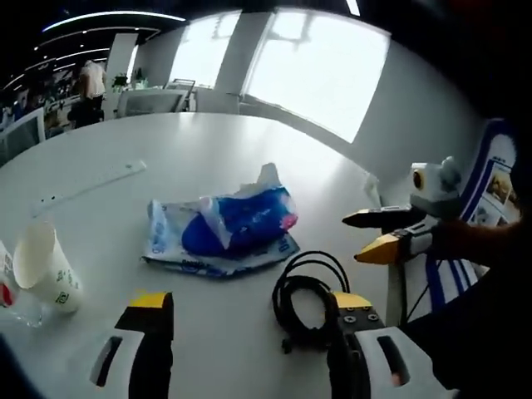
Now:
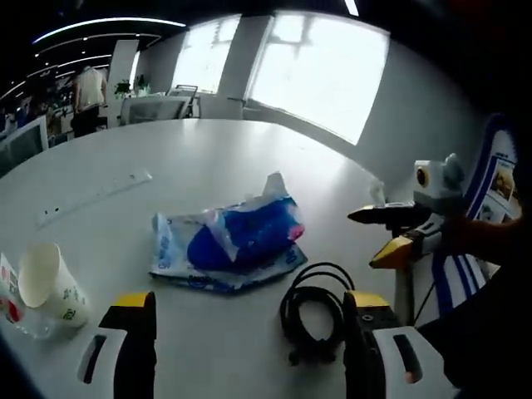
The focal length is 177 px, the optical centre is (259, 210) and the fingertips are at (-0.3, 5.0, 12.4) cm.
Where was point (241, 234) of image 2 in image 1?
[235, 220]
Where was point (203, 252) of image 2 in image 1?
[197, 238]
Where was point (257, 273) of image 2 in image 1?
[250, 260]
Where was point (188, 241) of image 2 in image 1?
[182, 227]
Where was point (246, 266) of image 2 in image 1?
[239, 252]
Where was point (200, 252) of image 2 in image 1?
[194, 238]
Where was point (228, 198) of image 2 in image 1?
[222, 187]
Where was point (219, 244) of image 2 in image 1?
[212, 231]
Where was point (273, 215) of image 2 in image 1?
[266, 204]
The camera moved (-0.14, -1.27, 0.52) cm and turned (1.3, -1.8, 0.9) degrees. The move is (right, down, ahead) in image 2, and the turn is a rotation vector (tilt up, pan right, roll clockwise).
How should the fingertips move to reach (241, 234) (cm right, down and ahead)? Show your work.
Match in image 1: (235, 220)
Lens distortion: too large to triangulate
Estimated depth ≈ 23.0 cm
Right of the camera = (x - centre x) · depth / focal length = (241 - 259) · 23.0 / 177 = -2.3 cm
Down from the camera = (y - centre y) · depth / focal length = (234 - 210) · 23.0 / 177 = 3.1 cm
From the fingertips = (right, down, depth) - fingertips = (-2.3, 3.1, 23.0) - (-0.3, 5.0, 12.4) = (-2.0, -1.9, 10.6) cm
Between the fingers? no
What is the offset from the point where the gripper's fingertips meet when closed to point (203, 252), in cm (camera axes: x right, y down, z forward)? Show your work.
Match in image 1: (197, 238)
Lens distortion: small
With the camera's turn undone = (197, 238) rotated by (-1.3, 1.8, -0.9) degrees = (203, 243)
Shift in y = 243 - 252 = -9 px, too small to triangulate
Estimated depth ≈ 22.7 cm
Right of the camera ≈ -7.7 cm
Down from the camera ≈ 5.7 cm
From the fingertips = (right, down, depth) - fingertips = (-7.7, 5.7, 22.7) - (-0.3, 5.0, 12.4) = (-7.4, 0.7, 10.3) cm
Between the fingers? no
